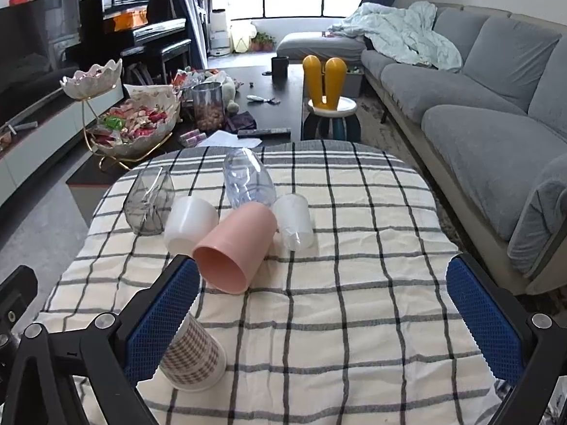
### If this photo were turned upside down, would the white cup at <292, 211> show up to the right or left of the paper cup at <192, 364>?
left

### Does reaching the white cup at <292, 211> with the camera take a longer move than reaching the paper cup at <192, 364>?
yes

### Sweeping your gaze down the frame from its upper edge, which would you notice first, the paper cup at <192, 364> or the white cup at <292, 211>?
the white cup

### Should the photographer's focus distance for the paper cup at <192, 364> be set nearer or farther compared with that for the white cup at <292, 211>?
nearer

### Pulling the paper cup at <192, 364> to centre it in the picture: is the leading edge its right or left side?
right

